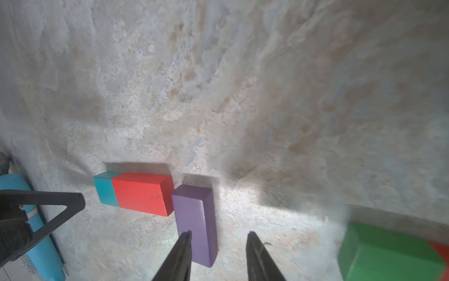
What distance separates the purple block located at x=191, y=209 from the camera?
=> 0.120 meters
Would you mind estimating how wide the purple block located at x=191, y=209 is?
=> 0.032 meters
